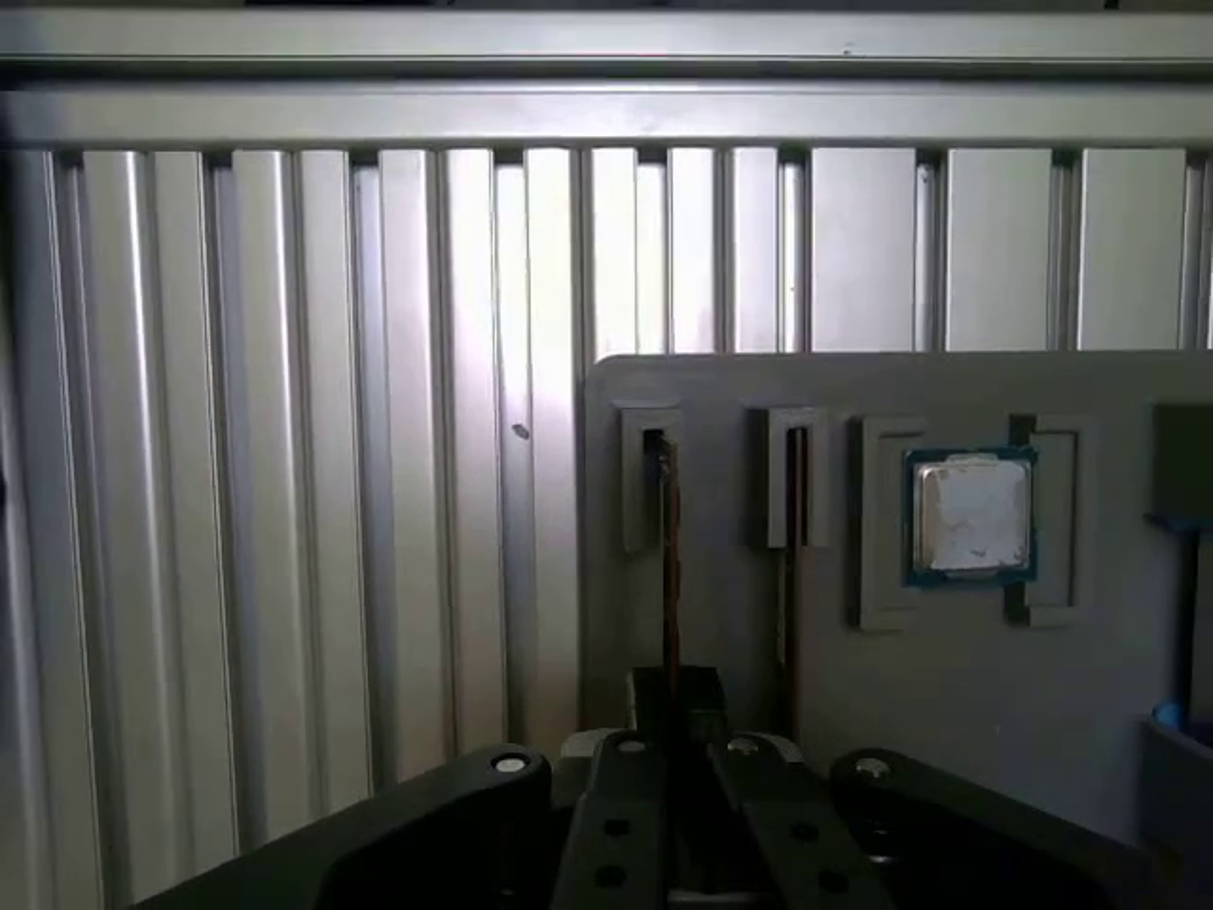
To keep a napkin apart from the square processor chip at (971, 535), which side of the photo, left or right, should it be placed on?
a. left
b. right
a.
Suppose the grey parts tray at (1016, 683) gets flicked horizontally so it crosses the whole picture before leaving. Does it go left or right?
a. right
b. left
b.
